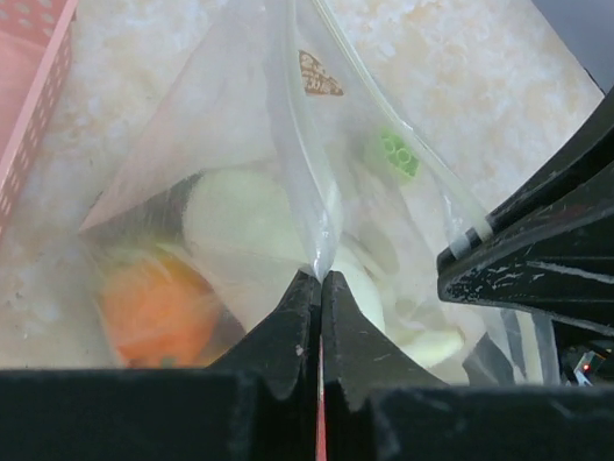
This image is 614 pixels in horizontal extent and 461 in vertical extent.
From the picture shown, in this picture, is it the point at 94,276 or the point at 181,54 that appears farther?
the point at 181,54

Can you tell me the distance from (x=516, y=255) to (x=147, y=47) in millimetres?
319

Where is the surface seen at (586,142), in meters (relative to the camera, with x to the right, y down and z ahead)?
(0.089, -0.028, 0.156)

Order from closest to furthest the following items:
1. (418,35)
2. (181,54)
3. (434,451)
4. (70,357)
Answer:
(434,451) < (70,357) < (181,54) < (418,35)

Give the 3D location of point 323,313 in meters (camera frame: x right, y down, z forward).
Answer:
(0.004, 0.018, 0.110)

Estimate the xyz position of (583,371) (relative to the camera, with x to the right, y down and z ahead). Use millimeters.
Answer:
(258, 132, 463)

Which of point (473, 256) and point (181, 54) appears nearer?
point (473, 256)

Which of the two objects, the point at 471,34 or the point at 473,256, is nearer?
the point at 473,256

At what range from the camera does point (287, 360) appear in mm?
82

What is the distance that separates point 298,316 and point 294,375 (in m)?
0.030

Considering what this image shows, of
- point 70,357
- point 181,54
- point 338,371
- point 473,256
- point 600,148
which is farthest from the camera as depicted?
point 181,54

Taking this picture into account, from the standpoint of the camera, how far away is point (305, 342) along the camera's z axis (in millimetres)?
92

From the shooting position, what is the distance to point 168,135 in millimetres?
368

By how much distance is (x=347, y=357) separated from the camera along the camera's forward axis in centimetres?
8.3

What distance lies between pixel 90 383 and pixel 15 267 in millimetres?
331

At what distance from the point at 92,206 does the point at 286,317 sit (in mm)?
278

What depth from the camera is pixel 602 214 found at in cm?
14.1

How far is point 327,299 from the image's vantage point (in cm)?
11.7

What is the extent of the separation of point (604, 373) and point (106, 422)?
0.541m

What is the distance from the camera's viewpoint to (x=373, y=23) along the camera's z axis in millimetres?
458

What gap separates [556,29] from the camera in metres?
0.589

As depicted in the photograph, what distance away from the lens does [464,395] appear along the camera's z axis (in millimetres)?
33
